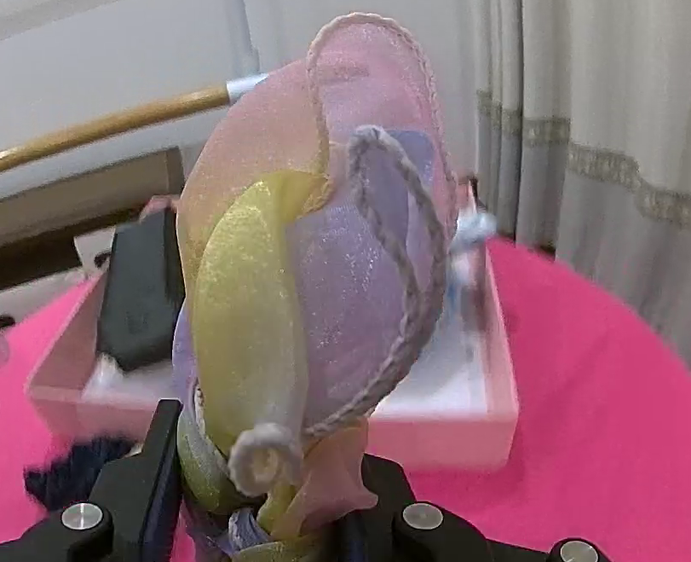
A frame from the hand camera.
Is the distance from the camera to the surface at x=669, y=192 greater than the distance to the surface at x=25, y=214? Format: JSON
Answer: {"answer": false}
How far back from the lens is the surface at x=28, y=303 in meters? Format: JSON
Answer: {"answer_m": 1.242}
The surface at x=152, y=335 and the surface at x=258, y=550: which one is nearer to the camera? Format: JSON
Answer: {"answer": "surface at x=258, y=550"}
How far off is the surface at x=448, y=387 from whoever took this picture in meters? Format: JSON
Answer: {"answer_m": 0.315}
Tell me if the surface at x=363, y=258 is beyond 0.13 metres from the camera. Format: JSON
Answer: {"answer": false}
